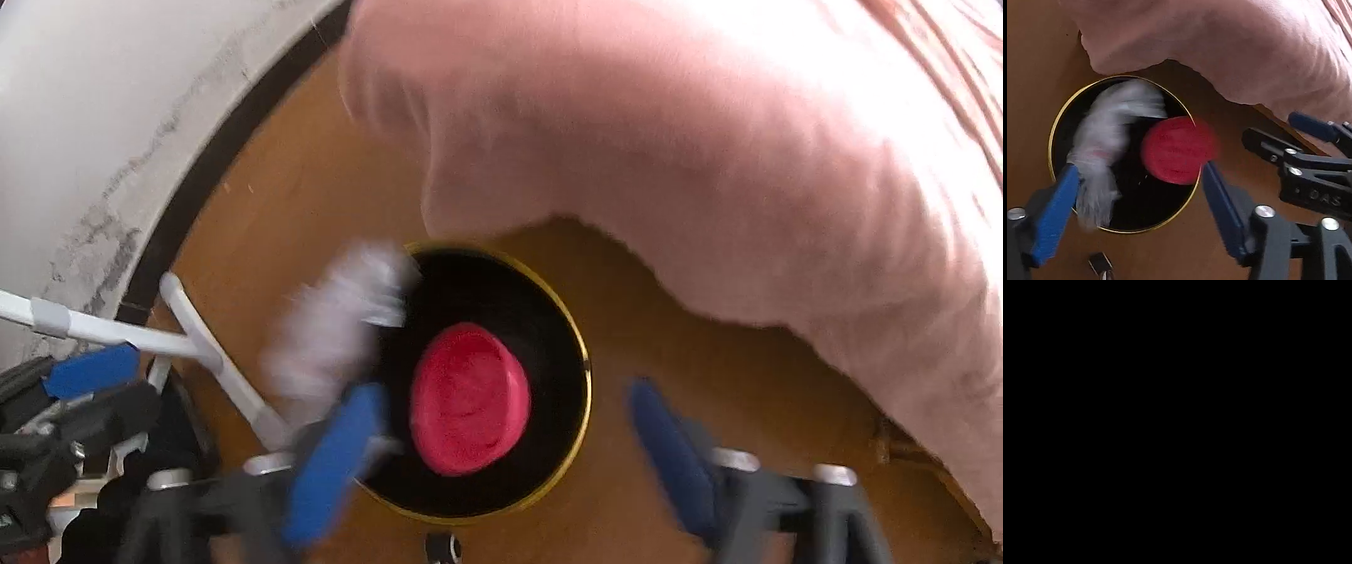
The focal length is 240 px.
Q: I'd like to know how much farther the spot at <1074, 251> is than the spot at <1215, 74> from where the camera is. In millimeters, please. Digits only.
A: 94
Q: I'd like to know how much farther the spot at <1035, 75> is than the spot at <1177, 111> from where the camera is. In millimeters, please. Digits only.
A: 79
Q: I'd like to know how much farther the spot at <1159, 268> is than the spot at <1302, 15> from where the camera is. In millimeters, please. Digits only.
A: 291
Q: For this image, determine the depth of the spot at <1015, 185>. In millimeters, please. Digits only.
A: 445
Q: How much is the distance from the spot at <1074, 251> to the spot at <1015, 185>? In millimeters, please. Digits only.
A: 212
